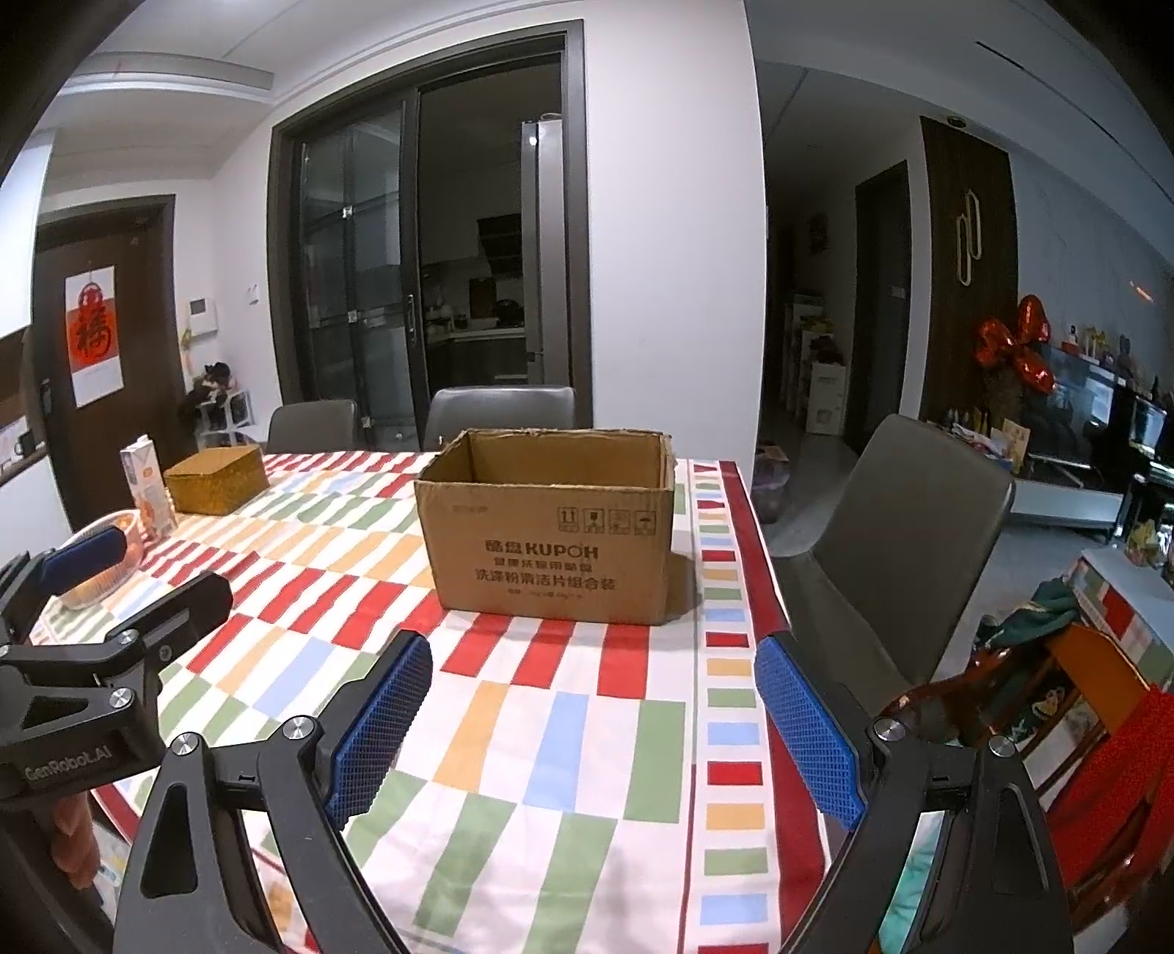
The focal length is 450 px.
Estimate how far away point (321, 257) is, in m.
1.605
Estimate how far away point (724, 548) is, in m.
0.555
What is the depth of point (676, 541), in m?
0.575
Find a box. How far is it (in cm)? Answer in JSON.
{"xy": [549, 535], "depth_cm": 39.3}
